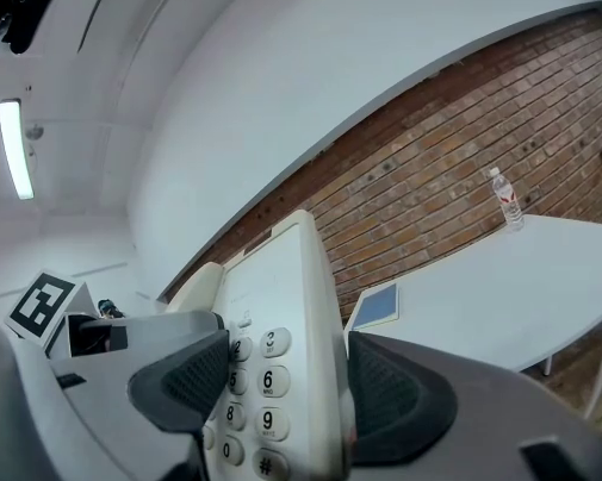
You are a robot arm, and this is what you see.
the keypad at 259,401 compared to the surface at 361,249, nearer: the keypad at 259,401
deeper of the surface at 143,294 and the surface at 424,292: the surface at 143,294
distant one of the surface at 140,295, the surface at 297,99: the surface at 140,295
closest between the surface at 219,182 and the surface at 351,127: the surface at 351,127
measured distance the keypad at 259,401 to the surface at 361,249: 33.2 inches
